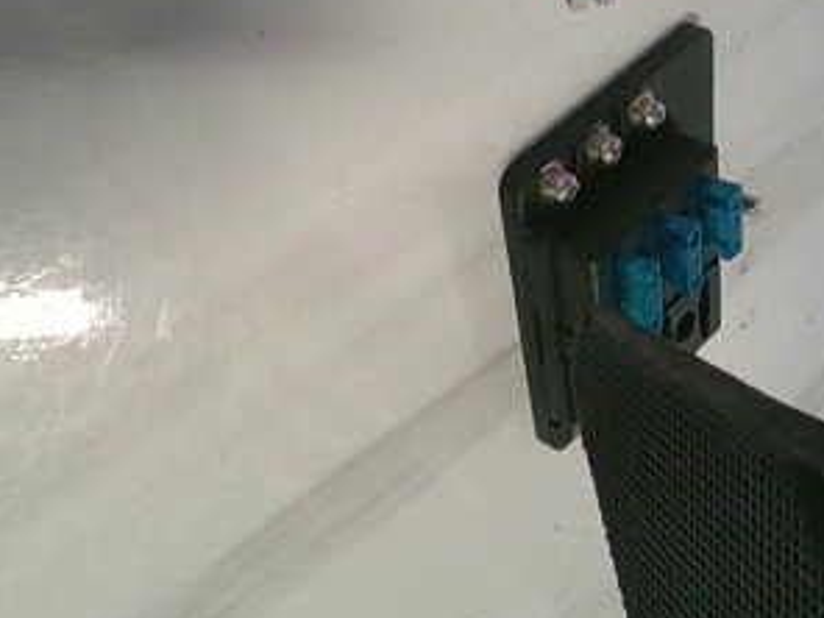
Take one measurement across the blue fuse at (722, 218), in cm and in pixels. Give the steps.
Actual size: about 1.8 cm
Edges: (722, 179), (722, 257)
Size in pixels = 257 - 179 = 78 px
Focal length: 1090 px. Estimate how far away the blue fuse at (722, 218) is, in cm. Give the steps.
Depth = focal length * actual size / size in pixels = 1090 * 1.8 / 78 = 25.2 cm
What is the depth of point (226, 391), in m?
0.194
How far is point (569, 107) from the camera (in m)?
0.231
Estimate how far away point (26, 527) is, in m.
0.175
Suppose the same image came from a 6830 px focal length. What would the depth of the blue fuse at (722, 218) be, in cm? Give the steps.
Depth = focal length * actual size / size in pixels = 6830 * 1.8 / 78 = 157.6 cm
